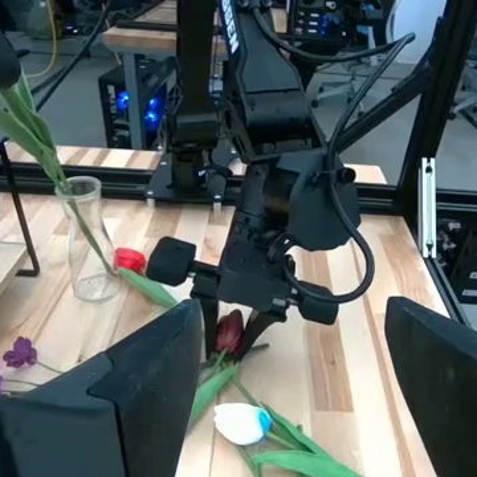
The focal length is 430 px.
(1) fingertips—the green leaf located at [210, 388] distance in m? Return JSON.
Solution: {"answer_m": 0.327}
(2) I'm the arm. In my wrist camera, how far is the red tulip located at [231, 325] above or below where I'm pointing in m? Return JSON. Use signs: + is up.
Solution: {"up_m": -0.179}
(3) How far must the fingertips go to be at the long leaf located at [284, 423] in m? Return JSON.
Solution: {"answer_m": 0.312}
